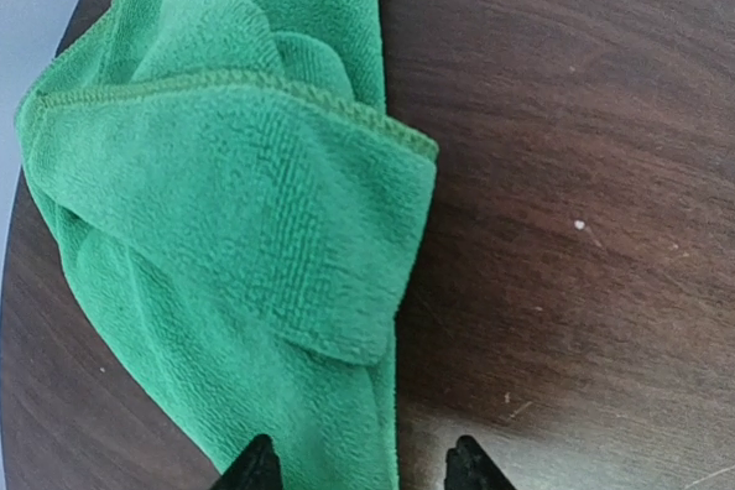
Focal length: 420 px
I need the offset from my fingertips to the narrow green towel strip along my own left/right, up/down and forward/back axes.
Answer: 0.028 m to the left, then 0.061 m up, then 0.018 m forward
